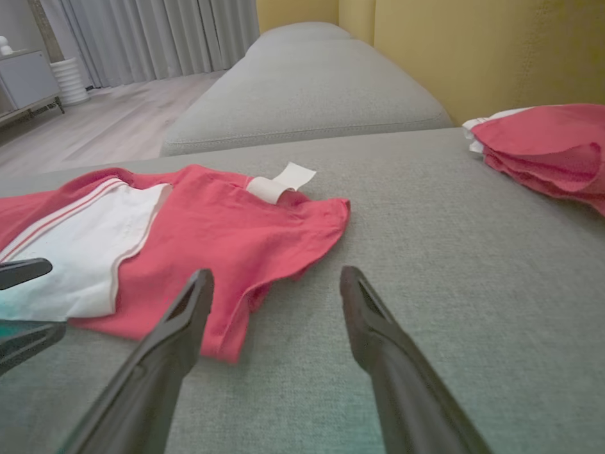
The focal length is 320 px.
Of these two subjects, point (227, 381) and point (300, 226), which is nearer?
point (227, 381)

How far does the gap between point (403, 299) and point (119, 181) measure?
236 millimetres

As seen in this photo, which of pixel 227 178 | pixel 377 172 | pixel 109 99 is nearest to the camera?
pixel 227 178

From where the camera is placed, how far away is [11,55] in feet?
6.50

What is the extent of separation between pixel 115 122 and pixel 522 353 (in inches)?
95.54

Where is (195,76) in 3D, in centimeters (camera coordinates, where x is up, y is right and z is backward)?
(146.5, -104.1, -309.7)

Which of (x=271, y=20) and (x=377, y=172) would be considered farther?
(x=271, y=20)

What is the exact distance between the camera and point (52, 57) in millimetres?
2556

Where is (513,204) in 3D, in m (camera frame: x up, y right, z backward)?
(0.015, 0.149, -0.237)

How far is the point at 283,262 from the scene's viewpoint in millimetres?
179

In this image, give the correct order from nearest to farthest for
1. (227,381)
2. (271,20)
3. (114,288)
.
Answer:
(227,381), (114,288), (271,20)

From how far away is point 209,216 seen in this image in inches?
8.00

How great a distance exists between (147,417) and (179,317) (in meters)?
0.03

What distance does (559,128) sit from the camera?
0.26 m

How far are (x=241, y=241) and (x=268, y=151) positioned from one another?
20.2 cm

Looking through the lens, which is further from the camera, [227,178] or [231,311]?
[227,178]

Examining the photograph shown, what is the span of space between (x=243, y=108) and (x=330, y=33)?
4.099ft

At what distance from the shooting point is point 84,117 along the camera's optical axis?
2.24 metres

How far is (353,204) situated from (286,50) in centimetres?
106.7

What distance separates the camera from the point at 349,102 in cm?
58.6

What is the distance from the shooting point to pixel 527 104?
50.8cm

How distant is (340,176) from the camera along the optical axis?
28.6 cm

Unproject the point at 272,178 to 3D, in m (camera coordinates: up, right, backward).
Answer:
(0.044, -0.028, -0.290)
